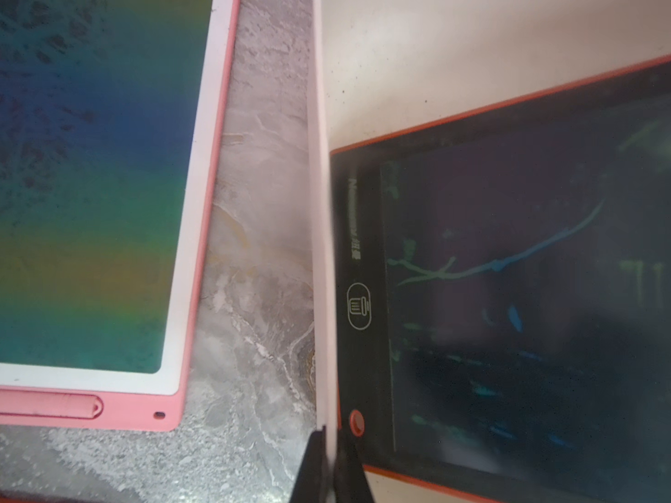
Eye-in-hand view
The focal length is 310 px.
The side of the gripper that the writing tablet near (x=553, y=229) is on is the right.
The side of the gripper that the pink-framed tablet near (x=62, y=107) is on is the left.
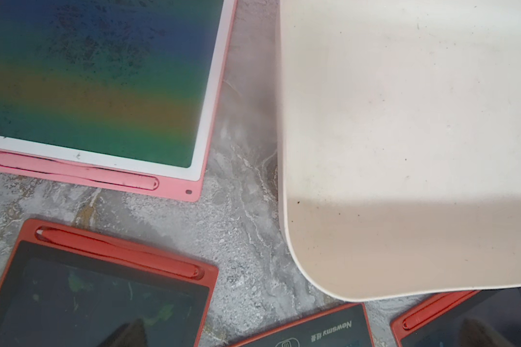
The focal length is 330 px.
The side of the gripper that the pink-framed tablet near (x=80, y=98) is on is the left.
